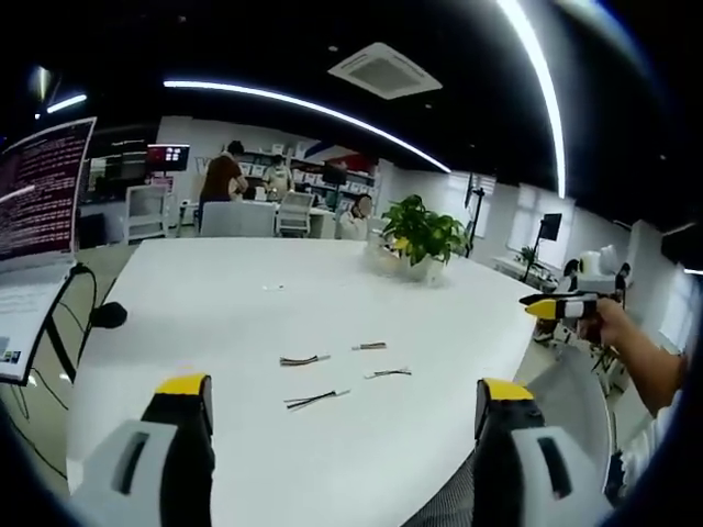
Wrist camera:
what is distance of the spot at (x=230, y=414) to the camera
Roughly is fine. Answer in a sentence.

From the viewpoint of this photo, the spot at (x=230, y=414) is 0.2m away.

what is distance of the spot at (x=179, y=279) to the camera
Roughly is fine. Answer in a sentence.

From the viewpoint of this photo, the spot at (x=179, y=279) is 0.5m away.

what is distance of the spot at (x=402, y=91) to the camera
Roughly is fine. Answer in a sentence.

From the viewpoint of this photo, the spot at (x=402, y=91) is 2.2m away.

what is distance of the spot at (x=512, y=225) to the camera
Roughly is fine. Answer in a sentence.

From the viewpoint of this photo, the spot at (x=512, y=225) is 4.6m away.

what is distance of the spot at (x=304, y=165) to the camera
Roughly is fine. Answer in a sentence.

From the viewpoint of this photo, the spot at (x=304, y=165) is 5.4m away.

